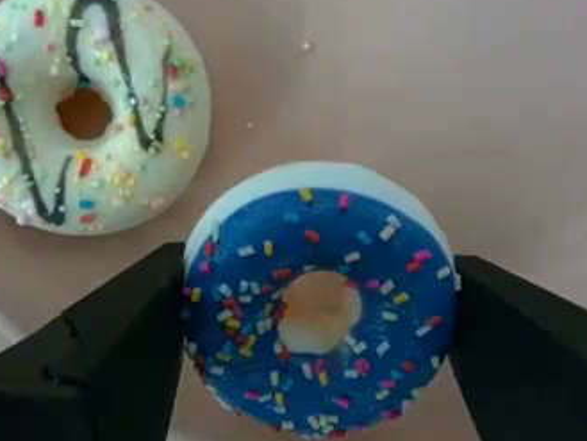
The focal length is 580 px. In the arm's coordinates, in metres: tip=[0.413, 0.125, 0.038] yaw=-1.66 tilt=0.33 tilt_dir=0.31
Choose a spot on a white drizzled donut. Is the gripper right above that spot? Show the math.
White drizzled donut: at (79, 108)
Going straight down, the gripper lands at: (320, 272)
Offset right in the image: about -0.045 m
Offset up in the image: about 0.031 m
Image right, in the arm's axes = (cos(yaw), sin(yaw)) = (cos(-1.66), sin(-1.66)) = (-0.089, -0.996)
Image up, in the arm's axes = (-sin(yaw), cos(yaw)) = (0.996, -0.089)
Move = offset right * image right + offset up * image up = -0.045 * (-0.089, -0.996) + 0.031 * (0.996, -0.089) = (0.035, 0.042) m
Goal = tip + move = (0.413, 0.125) + (0.035, 0.042) = (0.448, 0.167) m
Distance to move = sqrt(0.035^2 + 0.042^2) = 0.055 m
Lined up (within 0.02 m)? 0.055 >= 0.02, so no
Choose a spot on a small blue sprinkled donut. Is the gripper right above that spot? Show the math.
Small blue sprinkled donut: at (318, 313)
Going straight down, the gripper lands at: (320, 272)
Offset right in the image: about 0.001 m
Offset up in the image: about -0.003 m
Image right, in the arm's axes = (cos(yaw), sin(yaw)) = (cos(-1.66), sin(-1.66)) = (-0.089, -0.996)
Image up, in the arm's axes = (-sin(yaw), cos(yaw)) = (0.996, -0.089)
Move = offset right * image right + offset up * image up = 0.001 * (-0.089, -0.996) + (-0.003) * (0.996, -0.089) = (-0.003, -0.001) m
Goal = tip + move = (0.413, 0.125) + (-0.003, -0.001) = (0.410, 0.124) m
Distance to move = sqrt((-0.003)^2 + (-0.001)^2) = 0.003 m
Lined up (within 0.02 m)? 0.003 < 0.02, so yes
